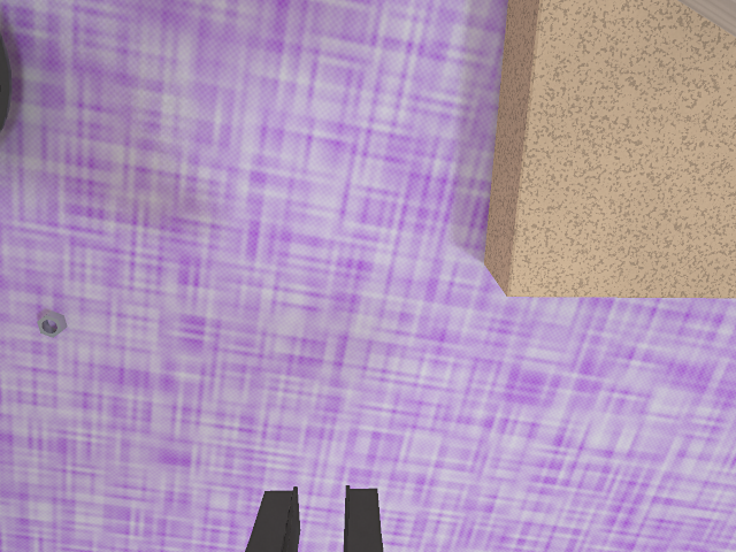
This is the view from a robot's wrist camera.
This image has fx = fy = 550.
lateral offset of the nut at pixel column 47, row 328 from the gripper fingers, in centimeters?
left by 13.1 centimeters
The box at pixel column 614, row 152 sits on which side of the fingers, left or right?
right
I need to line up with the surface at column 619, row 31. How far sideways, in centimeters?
right by 9.1 centimeters
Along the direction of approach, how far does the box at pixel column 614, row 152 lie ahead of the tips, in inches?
3.5 inches
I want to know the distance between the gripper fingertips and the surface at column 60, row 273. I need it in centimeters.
17.9 centimeters
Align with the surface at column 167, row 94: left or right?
left
